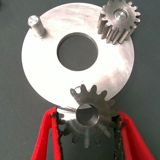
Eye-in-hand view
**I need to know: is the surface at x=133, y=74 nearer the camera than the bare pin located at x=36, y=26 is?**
No.

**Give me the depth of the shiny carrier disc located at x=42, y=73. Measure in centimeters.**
I'd estimate 14.9 centimeters.

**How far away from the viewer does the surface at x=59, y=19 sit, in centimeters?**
16.1 centimeters.

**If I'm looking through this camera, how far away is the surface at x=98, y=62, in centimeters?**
I'd say 15.4 centimeters.

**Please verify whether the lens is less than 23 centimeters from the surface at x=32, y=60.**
Yes.

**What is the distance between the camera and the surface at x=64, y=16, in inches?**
The depth is 6.4 inches.

